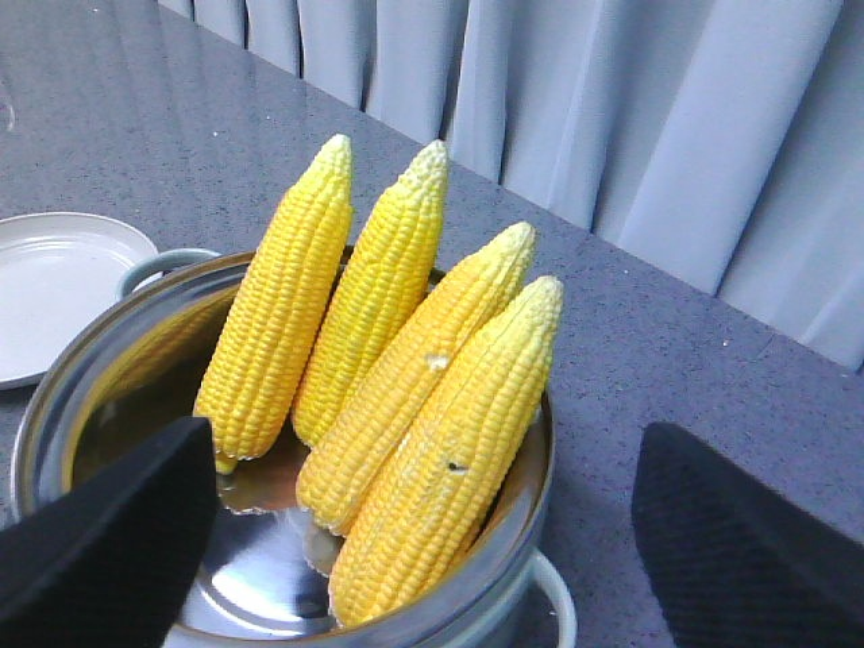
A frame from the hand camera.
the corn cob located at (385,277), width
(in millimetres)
41 mm
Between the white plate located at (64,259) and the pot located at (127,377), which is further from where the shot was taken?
the white plate
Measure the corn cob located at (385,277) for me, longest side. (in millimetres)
176 mm
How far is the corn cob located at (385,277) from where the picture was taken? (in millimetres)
343 mm
